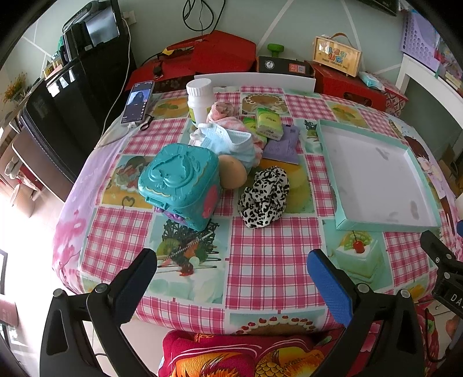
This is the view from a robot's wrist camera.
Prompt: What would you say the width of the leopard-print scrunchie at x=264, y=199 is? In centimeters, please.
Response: 6.1

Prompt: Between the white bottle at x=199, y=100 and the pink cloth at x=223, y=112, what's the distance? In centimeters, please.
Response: 5.3

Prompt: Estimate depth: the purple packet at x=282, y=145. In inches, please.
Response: 11.3

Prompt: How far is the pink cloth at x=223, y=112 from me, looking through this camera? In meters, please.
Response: 0.293

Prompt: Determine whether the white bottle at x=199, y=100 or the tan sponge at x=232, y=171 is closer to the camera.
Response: tan sponge

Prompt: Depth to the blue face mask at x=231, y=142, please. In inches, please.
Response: 7.9

